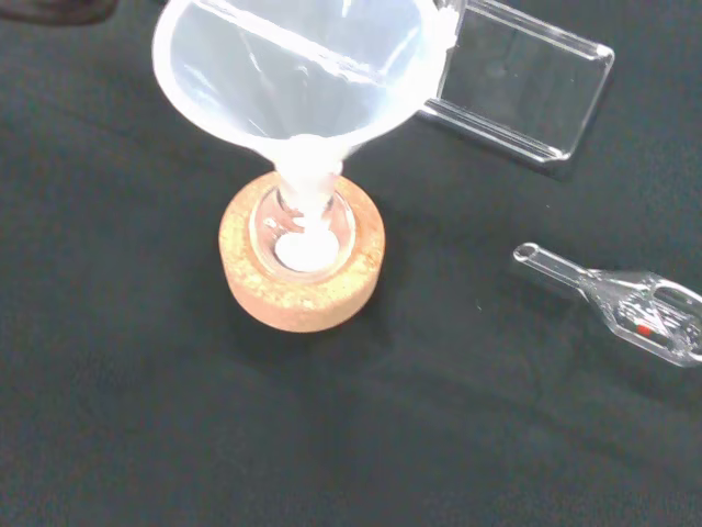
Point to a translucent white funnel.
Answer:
(293, 77)

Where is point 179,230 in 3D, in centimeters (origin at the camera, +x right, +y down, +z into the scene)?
(-9.0, -1.8, 34.7)

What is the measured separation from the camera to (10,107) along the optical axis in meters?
0.371

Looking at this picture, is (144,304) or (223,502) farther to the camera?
(144,304)

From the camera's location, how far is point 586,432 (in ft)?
1.049

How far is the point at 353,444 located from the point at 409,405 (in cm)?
3.2

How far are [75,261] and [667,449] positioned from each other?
0.300 metres

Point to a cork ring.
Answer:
[302, 269]

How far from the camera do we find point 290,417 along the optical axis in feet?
1.014

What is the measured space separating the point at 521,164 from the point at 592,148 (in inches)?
1.83

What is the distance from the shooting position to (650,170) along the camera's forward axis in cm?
39.5

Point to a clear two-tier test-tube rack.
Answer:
[517, 79]

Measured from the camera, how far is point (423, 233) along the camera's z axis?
36.1 centimetres

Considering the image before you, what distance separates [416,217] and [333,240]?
0.219 feet

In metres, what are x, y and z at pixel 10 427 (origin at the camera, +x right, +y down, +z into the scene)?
(-0.150, 0.071, 0.295)

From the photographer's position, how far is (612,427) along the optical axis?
32.2 centimetres

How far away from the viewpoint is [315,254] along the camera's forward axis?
31.4 centimetres

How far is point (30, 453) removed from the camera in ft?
0.956

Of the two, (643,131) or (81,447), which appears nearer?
(81,447)

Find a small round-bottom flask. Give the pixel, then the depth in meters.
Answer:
(308, 233), 0.308 meters

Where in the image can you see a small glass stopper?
(640, 315)

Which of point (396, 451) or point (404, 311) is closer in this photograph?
point (396, 451)
